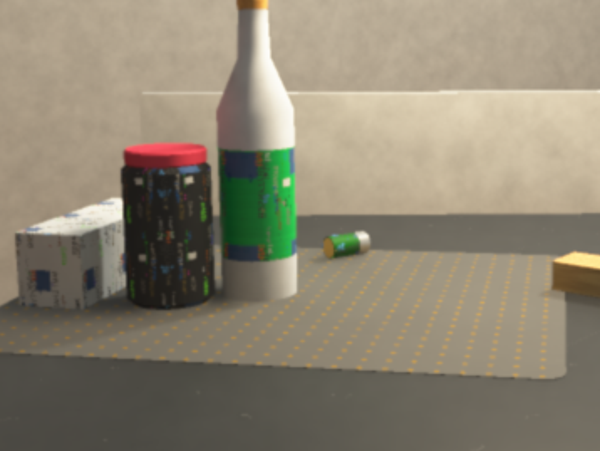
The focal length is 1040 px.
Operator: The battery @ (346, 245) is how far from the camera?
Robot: 121.0 cm.
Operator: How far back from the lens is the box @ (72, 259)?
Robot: 102.2 cm.
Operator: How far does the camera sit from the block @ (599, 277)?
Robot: 101.5 cm.
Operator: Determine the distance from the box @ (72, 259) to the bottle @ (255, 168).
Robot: 19.4 cm.
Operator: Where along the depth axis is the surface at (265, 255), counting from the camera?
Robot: 103.3 cm.
